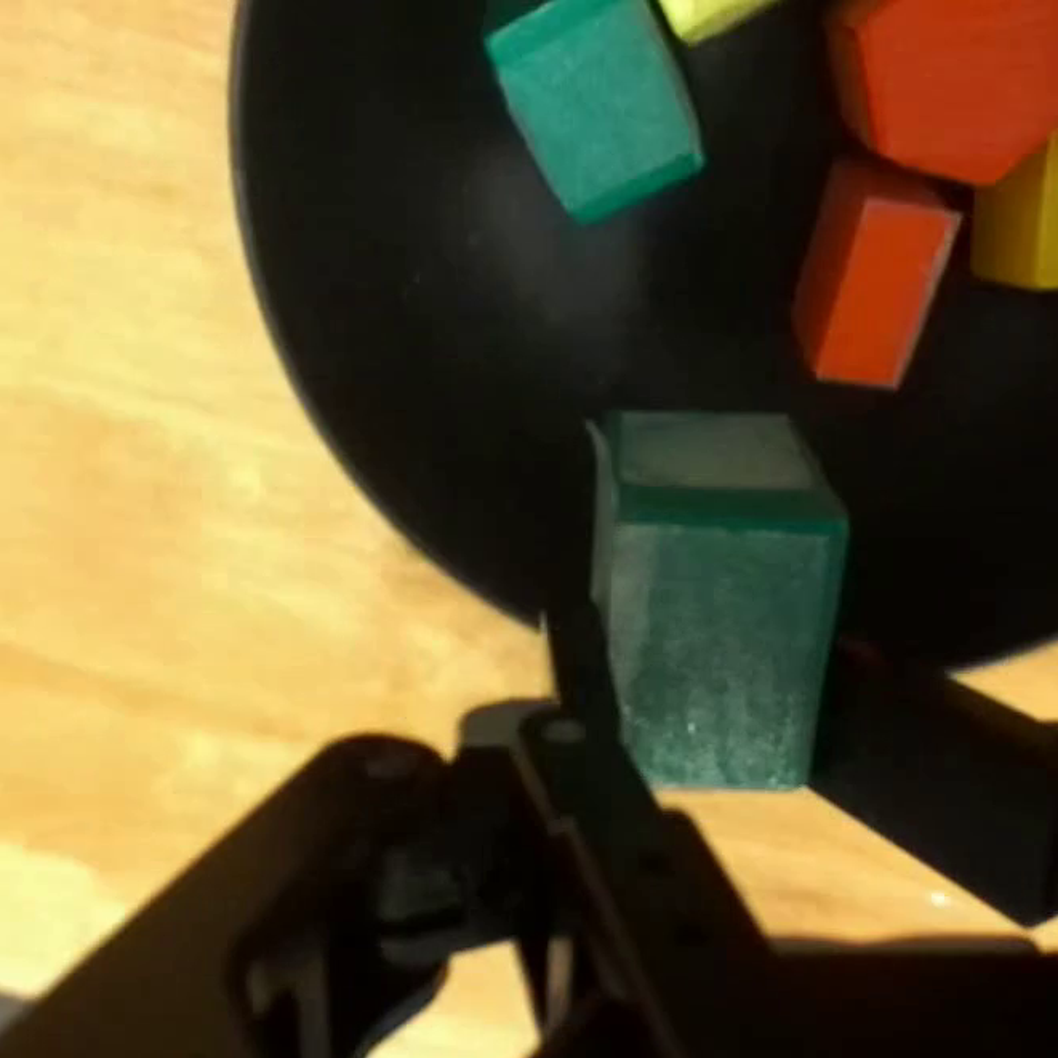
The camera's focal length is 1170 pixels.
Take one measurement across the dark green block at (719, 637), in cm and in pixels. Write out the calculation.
Real size ≈ 5.6 cm
Endpoints: (719, 413), (719, 788)
Size in the image = 788 − 413 = 375 px
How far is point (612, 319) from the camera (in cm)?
23.6
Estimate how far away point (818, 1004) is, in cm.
8.7
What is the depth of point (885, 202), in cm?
19.3
